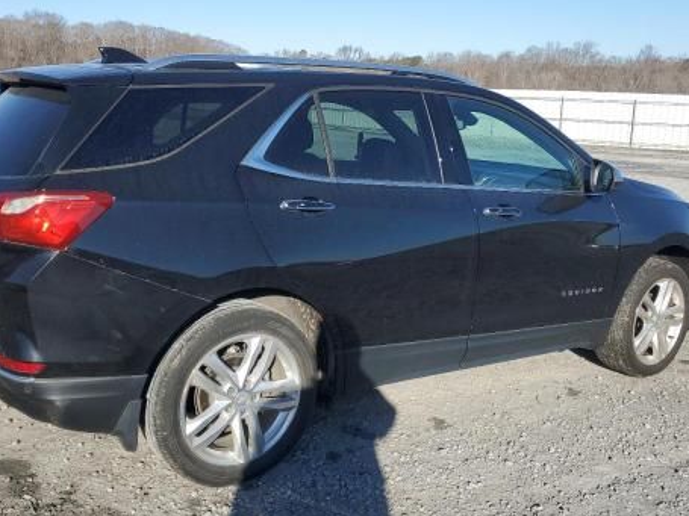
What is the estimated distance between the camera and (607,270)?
14.8 feet

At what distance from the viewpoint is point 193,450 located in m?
3.16

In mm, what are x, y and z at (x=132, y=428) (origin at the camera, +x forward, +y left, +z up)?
(3050, 883, -713)

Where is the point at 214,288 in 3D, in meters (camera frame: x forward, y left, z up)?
(3.06, 0.54, -0.13)

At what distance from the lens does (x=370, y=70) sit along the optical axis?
3.91 meters

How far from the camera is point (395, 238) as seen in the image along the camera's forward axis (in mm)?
3551

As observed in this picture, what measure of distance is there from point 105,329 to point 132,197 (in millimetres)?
529

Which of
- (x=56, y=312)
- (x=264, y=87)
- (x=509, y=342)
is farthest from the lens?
(x=509, y=342)

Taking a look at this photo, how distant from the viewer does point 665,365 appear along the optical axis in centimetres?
499

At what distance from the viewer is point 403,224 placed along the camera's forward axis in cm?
358

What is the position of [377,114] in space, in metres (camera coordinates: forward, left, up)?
(3.75, -0.17, 0.72)

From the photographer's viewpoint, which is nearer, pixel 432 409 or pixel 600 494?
pixel 600 494

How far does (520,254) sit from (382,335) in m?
0.94

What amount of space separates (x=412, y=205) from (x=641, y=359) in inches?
84.9

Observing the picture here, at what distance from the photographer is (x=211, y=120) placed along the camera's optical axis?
319 centimetres

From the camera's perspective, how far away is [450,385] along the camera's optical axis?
4.61 meters

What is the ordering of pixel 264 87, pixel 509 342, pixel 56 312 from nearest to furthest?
1. pixel 56 312
2. pixel 264 87
3. pixel 509 342

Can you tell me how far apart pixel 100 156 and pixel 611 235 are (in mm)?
2985

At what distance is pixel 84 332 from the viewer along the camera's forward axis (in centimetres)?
282

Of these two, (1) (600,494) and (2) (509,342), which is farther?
(2) (509,342)

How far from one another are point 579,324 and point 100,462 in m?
2.80

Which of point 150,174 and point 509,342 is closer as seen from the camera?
point 150,174

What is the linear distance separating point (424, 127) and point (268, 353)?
144 cm
